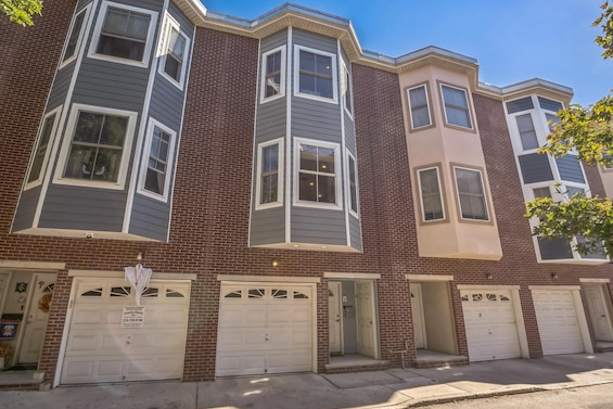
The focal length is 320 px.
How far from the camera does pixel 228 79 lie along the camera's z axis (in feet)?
34.8

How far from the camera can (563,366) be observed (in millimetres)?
10407

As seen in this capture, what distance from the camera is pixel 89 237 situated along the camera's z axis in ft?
25.6

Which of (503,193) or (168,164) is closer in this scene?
(168,164)

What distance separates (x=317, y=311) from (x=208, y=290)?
320cm

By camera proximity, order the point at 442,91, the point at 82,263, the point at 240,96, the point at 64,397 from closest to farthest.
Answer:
the point at 64,397 → the point at 82,263 → the point at 240,96 → the point at 442,91

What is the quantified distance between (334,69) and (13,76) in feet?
30.5

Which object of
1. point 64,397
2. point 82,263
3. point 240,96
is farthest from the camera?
point 240,96

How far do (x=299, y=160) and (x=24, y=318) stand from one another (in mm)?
8561

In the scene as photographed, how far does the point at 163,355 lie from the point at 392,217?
8.06m

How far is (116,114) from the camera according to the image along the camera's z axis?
8.11 meters

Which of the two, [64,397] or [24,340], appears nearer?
[64,397]

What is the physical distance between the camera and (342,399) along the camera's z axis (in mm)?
7021

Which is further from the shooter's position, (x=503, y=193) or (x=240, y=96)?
(x=503, y=193)

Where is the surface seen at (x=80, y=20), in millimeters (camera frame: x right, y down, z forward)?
(-6584, -5375, 9277)

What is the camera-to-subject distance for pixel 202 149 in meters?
9.63

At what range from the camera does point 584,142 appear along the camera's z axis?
7.52 m

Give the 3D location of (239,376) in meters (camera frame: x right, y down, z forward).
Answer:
(-1.79, 4.59, 8.38)

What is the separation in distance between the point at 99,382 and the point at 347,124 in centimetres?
1008

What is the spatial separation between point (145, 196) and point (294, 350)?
5.84 m

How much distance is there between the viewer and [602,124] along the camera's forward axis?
24.4 ft

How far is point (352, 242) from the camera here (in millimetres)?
9424

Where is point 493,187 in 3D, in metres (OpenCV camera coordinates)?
(7.58, -0.70, 13.05)
